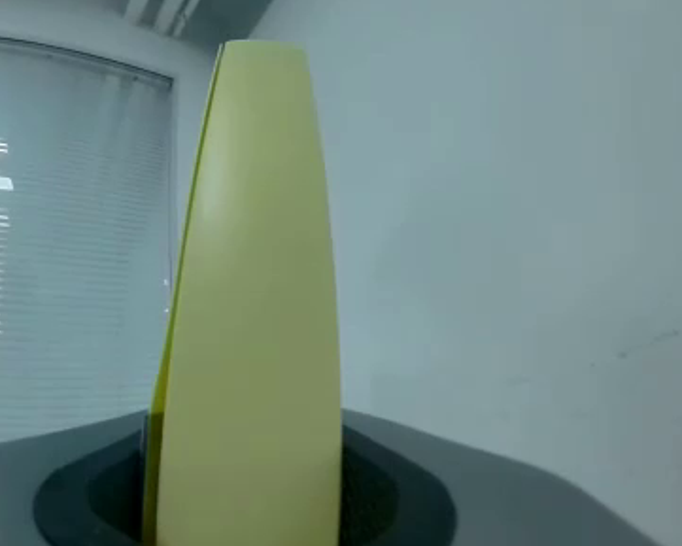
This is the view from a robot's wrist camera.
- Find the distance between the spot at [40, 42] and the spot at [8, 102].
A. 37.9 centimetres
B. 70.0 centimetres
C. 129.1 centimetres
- A
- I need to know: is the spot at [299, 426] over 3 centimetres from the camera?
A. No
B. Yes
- B
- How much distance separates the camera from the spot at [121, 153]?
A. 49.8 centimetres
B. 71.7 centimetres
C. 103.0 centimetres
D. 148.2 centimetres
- B
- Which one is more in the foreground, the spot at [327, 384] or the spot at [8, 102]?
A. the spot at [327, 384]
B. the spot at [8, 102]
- A
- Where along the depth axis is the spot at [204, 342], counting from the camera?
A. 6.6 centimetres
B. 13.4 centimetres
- A
